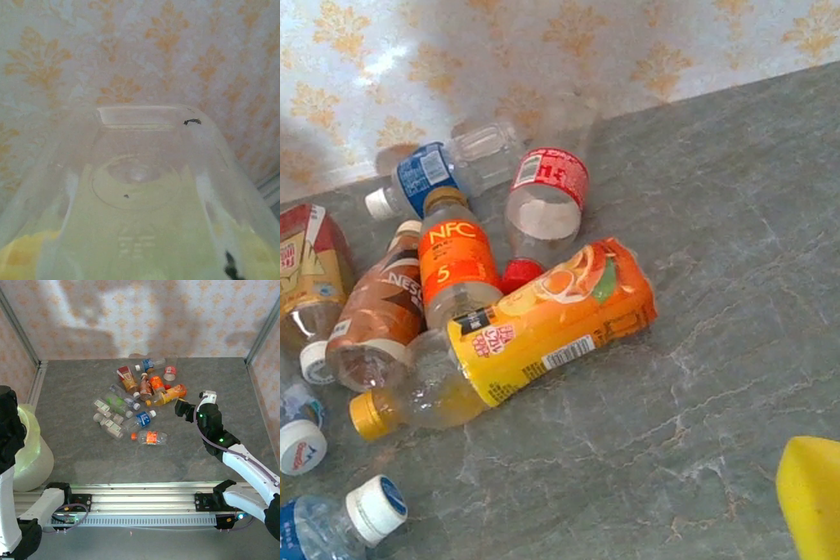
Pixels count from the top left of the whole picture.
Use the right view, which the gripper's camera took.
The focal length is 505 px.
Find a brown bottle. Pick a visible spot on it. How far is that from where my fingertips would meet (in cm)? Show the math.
Where the fingertips would meet: at (527, 460), depth: about 9.3 cm
Brown bottle: at (381, 316), depth: about 34.8 cm
Forward = object depth - fingertip depth = 34.8 - 9.3 = 25.5 cm
Right of the fingertips: about -10.1 cm
Down from the fingertips: about -0.4 cm
Total distance = sqrt(forward^2 + right^2 + down^2) = sqrt(25.5^2 + (-10.1)^2 + (-0.4)^2) = 27.4 cm
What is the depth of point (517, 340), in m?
0.303
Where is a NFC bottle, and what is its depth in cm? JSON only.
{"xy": [454, 262], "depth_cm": 35.8}
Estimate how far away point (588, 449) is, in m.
0.301
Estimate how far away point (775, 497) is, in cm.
25.5
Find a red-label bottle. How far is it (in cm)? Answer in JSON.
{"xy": [546, 185], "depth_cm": 38.7}
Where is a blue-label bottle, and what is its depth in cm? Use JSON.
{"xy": [303, 547], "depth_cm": 25.2}
